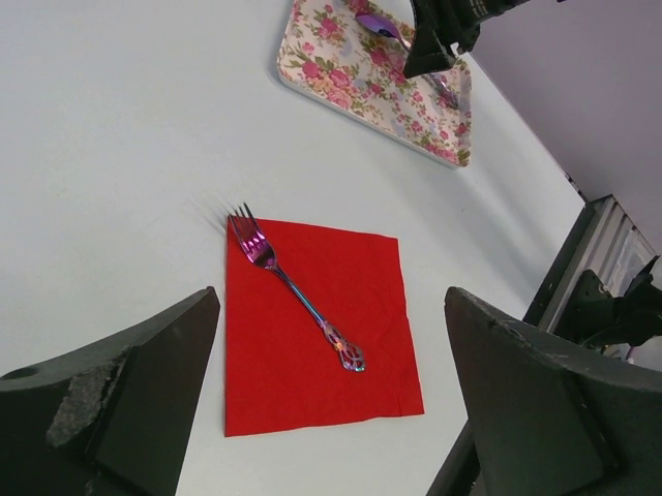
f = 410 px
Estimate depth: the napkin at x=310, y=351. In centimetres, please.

39.0 cm.

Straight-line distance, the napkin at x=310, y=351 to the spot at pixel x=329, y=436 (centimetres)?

The distance is about 7.9 cm.

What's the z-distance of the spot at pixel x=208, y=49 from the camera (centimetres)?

44.2 cm or so.

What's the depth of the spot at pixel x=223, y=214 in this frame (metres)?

Roughly 0.393 m from the viewpoint.

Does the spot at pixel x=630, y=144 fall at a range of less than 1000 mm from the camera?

yes

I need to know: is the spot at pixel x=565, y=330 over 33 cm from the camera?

yes

